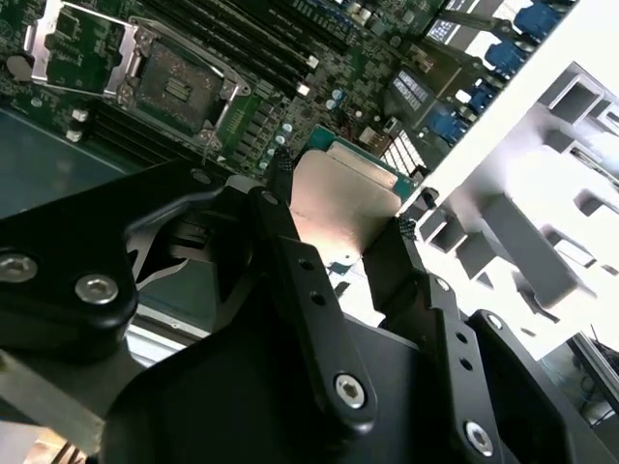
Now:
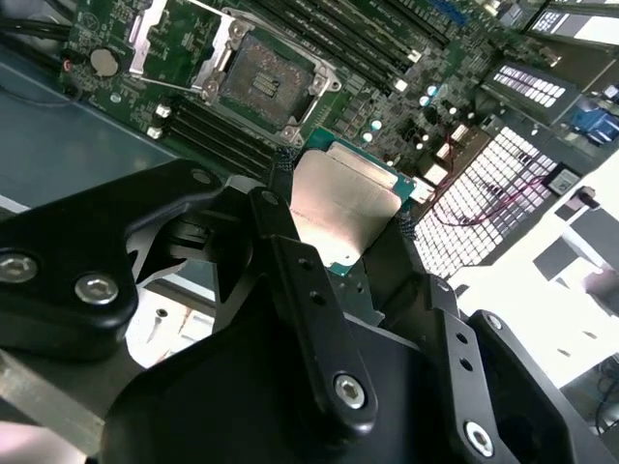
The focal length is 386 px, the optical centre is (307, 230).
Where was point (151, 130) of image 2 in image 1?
[70, 134]
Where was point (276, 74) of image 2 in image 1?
[186, 80]
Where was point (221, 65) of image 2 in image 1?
[132, 71]
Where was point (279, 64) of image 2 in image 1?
[188, 69]
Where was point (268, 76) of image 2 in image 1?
[180, 82]
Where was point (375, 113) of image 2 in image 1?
[287, 116]
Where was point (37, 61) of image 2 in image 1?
out of view
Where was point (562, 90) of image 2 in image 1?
[426, 95]
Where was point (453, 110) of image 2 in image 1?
[358, 113]
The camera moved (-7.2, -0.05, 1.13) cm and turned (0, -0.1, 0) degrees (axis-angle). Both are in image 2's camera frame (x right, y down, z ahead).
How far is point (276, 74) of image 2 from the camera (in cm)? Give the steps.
Same point in image 1: (186, 80)
Lens distortion: small
Corrected for the turn = (186, 80) rotated by (0, 0.1, 0) degrees = (187, 80)
Parallax in x = 187 - 276 = -89 px
Pixels from centre = 187 - 307 = -120 px
Depth = (focal length * move right - pixels from centre * move ahead) / parallax = (386 * (-7.2) - (-120) * 1.13) / (-89) = (-2779.2 - (-135.6)) / (-89) = -2643.6 / (-89) = 29.7 cm
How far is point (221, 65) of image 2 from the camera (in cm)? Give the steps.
Same point in image 1: (132, 71)
Lens distortion: small
Corrected for the turn = (132, 71) rotated by (0, 0.1, 0) degrees = (133, 71)
Parallax in x = 133 - 221 = -88 px
Pixels from centre = 133 - 307 = -174 px
Depth = (focal length * move right - pixels from centre * move ahead) / parallax = (386 * (-7.2) - (-174) * 1.13) / (-88) = (-2779.2 - (-196.62)) / (-88) = -2582.58 / (-88) = 29.3 cm
